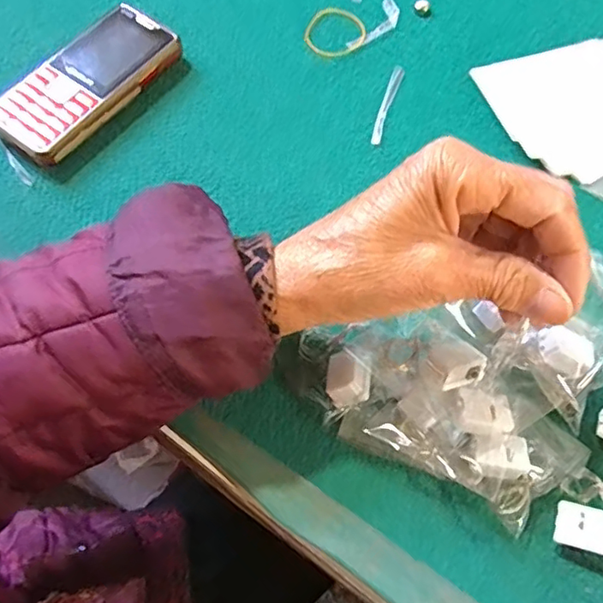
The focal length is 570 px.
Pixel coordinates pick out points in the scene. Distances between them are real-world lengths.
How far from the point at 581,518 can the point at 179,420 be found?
0.651ft

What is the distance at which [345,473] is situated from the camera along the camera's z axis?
28.2 cm

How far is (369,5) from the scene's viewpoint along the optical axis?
1.396 ft

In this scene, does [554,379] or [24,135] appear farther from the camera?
[24,135]

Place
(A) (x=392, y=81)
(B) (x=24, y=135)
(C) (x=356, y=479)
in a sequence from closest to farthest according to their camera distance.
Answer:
(C) (x=356, y=479) → (B) (x=24, y=135) → (A) (x=392, y=81)

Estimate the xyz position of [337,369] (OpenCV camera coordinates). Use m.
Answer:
(0.018, 0.035, 0.285)

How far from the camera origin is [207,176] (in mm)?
363

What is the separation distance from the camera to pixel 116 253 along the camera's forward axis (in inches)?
9.51

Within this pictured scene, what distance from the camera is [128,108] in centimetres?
38.3

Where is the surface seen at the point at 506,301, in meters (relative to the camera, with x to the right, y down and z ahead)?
(0.081, 0.001, 0.226)

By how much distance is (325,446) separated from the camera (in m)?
0.288

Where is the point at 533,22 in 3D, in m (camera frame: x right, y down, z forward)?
(0.165, -0.197, 0.421)

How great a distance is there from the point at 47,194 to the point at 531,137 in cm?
30.3

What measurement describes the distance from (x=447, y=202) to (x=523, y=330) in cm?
11.3

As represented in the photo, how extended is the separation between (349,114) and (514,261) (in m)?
0.199

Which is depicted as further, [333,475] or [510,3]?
[510,3]

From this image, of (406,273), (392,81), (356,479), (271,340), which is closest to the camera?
(406,273)

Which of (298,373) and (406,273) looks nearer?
(406,273)

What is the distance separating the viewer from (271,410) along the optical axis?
29.5 centimetres

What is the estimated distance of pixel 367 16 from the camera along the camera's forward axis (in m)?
0.420

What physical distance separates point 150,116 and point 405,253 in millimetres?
242

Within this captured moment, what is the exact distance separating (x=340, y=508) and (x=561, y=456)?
11.2 centimetres

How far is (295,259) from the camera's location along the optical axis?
231mm
